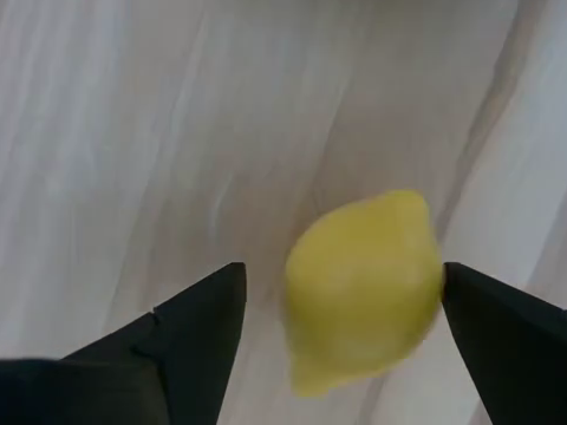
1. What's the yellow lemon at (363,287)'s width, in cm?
4.4
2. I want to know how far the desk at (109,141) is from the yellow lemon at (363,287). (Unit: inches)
3.2
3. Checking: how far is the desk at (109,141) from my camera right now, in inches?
4.2
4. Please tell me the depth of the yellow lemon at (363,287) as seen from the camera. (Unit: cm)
9.7
